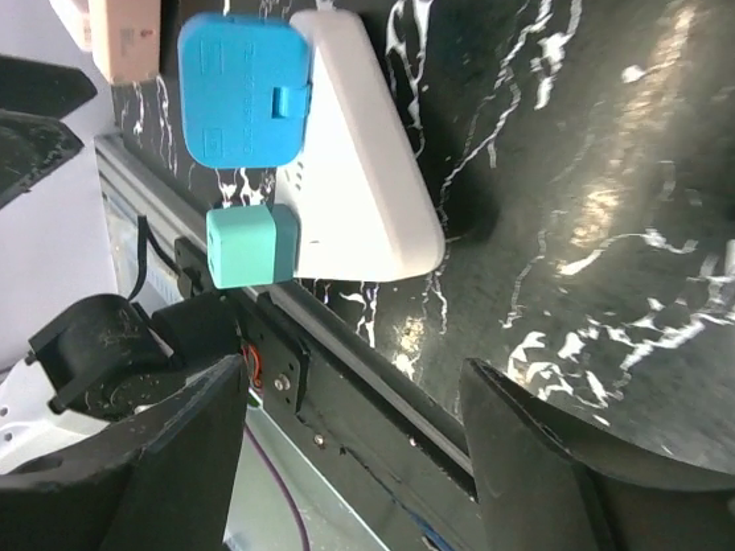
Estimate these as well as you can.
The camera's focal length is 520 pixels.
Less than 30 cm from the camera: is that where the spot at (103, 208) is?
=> nope
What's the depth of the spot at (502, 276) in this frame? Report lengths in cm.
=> Around 24 cm.
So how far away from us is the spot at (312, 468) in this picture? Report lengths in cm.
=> The spot at (312, 468) sits about 45 cm away.
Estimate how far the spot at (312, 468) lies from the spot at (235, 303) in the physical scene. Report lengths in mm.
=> Roughly 159 mm.
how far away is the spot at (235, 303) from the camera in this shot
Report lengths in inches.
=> Roughly 17 in.
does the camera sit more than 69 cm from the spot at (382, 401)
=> nope
